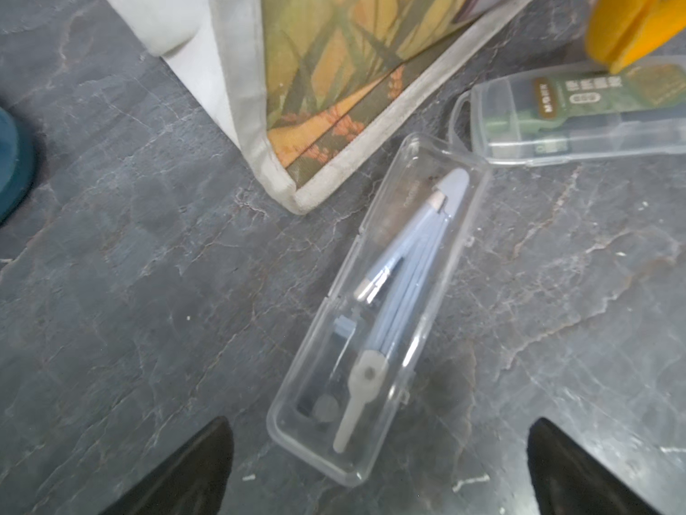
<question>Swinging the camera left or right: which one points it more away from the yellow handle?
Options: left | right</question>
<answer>left</answer>
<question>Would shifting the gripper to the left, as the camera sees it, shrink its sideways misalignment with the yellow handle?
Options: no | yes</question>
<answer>no</answer>
